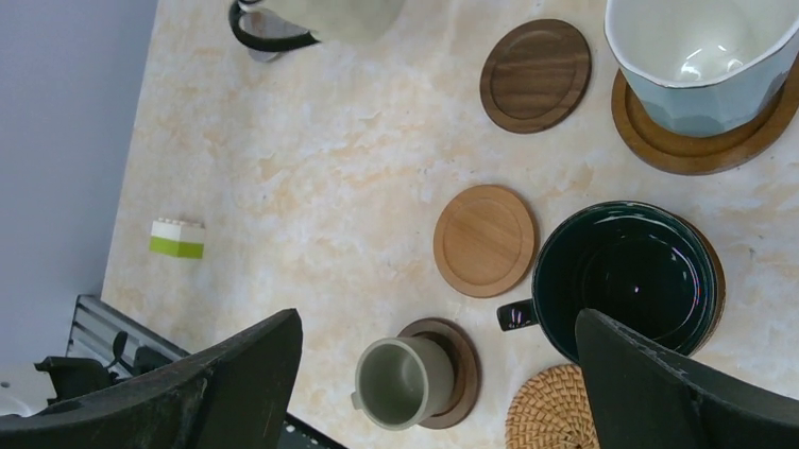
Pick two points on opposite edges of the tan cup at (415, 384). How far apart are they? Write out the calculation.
Actual size ≈ 7.4 cm
Endpoints: (356, 384), (453, 384)
Size in the image = 453 − 356 = 97 px
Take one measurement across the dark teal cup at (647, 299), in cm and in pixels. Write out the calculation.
Actual size ≈ 9.0 cm
Endpoints: (540, 250), (713, 329)
Size in the image = √((713 − 540)² + (329 − 250)²) = 190 px
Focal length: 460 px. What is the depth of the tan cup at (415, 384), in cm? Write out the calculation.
Depth = focal length × actual size ÷ size in the image = 460 × 7.4 ÷ 97 = 35.1 cm
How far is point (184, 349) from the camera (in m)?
0.571
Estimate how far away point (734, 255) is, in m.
0.284
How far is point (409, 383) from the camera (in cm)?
38.1
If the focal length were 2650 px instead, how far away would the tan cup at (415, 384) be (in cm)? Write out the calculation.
Depth = focal length × actual size ÷ size in the image = 2650 × 7.4 ÷ 97 = 202.2 cm
